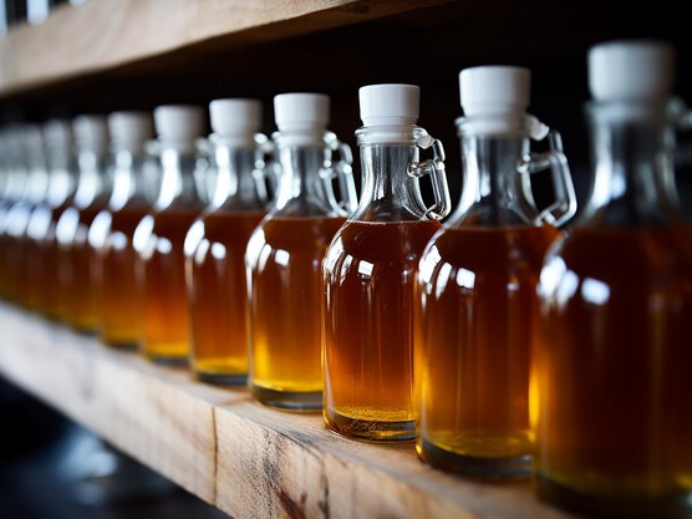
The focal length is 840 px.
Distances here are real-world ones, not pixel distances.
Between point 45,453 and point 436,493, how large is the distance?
48.1 inches

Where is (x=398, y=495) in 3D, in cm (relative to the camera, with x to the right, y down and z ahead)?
(3, 12, 43)

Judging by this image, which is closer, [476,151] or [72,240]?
[476,151]

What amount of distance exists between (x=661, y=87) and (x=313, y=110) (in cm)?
26

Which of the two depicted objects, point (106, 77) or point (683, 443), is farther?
point (106, 77)

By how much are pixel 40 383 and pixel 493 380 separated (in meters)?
0.61

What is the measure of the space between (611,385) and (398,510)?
0.42 feet

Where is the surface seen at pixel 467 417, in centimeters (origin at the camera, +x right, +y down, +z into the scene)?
(6, 8, 44)

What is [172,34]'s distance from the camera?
0.64 metres

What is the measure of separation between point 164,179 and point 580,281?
1.61ft

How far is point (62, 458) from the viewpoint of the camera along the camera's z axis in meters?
1.42

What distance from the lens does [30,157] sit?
3.71 ft

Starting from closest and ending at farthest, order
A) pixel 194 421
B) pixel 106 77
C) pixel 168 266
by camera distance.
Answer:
pixel 194 421 → pixel 168 266 → pixel 106 77

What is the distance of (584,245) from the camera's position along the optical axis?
0.38m

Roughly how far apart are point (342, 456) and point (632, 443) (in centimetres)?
16

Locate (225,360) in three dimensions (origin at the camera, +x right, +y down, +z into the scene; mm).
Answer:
(-94, 79, 658)

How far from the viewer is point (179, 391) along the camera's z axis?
24.9 inches

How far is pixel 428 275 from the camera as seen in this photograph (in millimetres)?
446

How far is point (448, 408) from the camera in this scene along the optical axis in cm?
44

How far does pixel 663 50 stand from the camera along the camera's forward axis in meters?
0.35

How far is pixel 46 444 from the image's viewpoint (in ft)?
4.92

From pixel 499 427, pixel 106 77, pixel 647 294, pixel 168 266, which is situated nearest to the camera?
pixel 647 294

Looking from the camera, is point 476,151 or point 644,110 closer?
point 644,110
